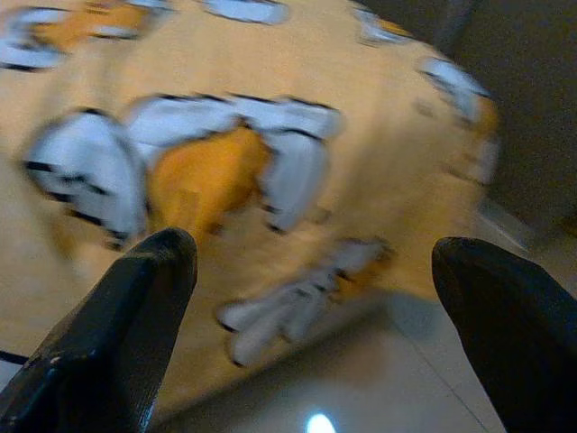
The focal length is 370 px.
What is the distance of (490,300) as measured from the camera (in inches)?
3.03

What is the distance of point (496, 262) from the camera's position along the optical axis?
0.077 m

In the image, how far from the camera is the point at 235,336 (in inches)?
17.95

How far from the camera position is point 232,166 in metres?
0.346

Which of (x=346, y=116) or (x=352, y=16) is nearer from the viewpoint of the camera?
(x=346, y=116)

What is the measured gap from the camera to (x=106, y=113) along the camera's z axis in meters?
0.321

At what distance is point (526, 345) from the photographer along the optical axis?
67mm

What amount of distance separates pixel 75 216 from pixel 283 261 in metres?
0.219

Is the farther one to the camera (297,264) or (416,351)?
(416,351)

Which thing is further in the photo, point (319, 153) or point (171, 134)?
point (319, 153)

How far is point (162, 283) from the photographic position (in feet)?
0.256

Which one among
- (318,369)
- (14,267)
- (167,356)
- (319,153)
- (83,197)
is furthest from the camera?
(318,369)

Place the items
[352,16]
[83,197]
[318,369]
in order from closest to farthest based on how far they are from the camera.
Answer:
[83,197] < [352,16] < [318,369]

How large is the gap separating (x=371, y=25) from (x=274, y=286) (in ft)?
1.459

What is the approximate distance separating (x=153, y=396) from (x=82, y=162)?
277mm

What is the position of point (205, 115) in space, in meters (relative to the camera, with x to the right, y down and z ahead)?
(-0.080, -0.096, 0.355)

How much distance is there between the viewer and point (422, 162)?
0.502 m

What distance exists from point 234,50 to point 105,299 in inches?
16.69

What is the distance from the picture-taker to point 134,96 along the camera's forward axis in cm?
34.0

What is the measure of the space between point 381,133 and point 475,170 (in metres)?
0.227

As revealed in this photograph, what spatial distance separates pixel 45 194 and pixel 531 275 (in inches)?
12.65

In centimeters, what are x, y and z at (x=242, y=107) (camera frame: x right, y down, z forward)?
(-4.6, -10.8, 37.1)

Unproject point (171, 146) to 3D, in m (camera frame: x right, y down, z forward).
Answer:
(-0.106, -0.062, 0.335)
